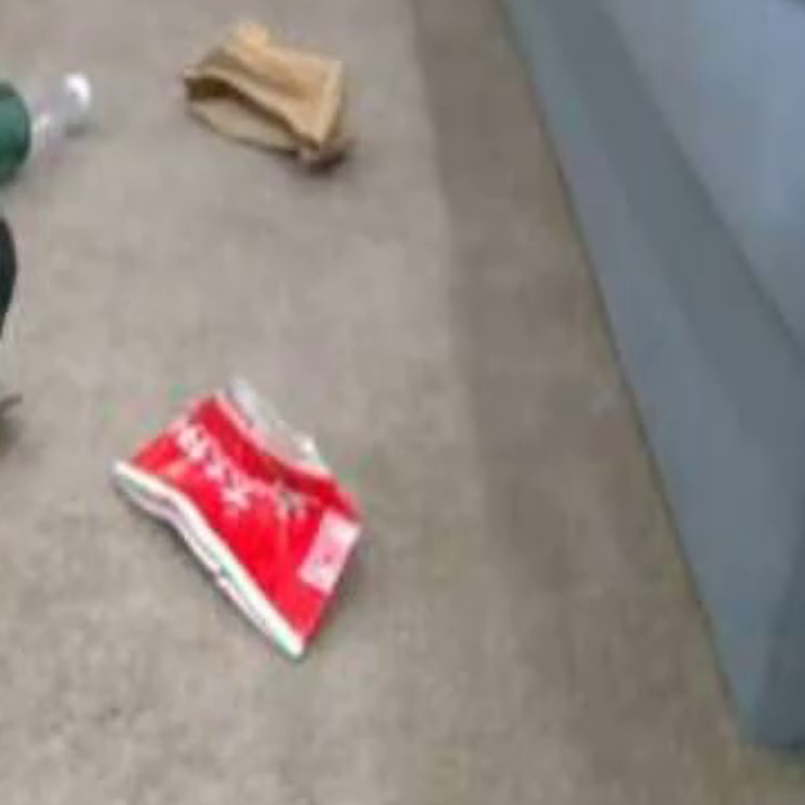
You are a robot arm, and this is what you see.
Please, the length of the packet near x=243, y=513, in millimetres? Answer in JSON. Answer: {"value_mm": 154}
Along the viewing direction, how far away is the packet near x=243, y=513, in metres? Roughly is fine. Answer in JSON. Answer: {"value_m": 0.69}
